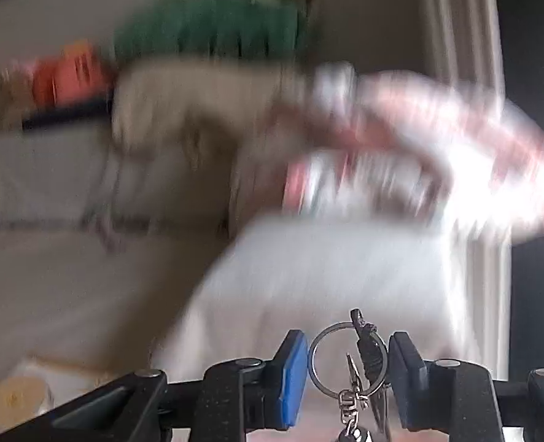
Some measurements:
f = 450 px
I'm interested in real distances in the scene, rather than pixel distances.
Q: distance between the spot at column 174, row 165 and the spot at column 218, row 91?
approx. 22.1 centimeters
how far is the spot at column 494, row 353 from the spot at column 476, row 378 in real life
approx. 88.8 centimeters
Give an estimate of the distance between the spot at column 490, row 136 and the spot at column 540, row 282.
approx. 49.2 centimeters
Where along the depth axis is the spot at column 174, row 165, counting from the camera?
approx. 106.0 centimeters
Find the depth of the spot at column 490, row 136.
approx. 52.8 centimeters
